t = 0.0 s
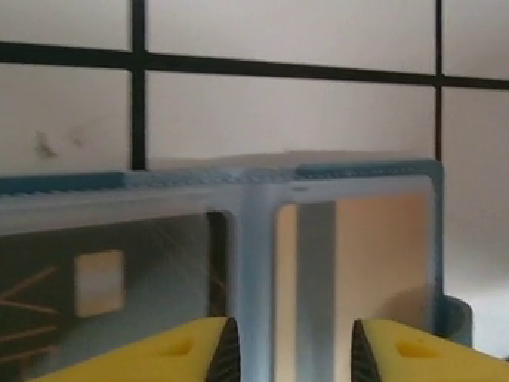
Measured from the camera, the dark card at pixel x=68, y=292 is 11.2 cm away.
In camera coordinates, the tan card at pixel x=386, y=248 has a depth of 16.3 cm.
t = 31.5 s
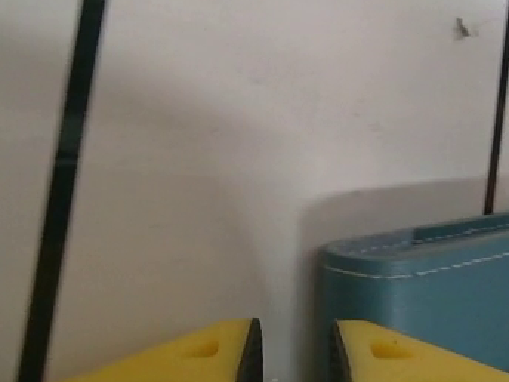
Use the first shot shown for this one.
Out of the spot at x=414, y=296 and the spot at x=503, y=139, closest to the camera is the spot at x=414, y=296.
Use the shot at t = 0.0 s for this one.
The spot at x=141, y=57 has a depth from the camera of 12.1 cm.
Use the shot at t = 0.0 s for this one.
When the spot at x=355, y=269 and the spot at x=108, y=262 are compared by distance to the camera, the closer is the spot at x=108, y=262.
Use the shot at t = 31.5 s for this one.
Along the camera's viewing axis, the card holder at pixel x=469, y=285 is 11.4 cm out.
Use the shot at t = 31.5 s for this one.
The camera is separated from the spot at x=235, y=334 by 8.6 cm.
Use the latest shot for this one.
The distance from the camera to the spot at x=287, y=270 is 11.0 cm.
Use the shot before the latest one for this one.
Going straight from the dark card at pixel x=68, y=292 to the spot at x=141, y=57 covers 4.8 cm.
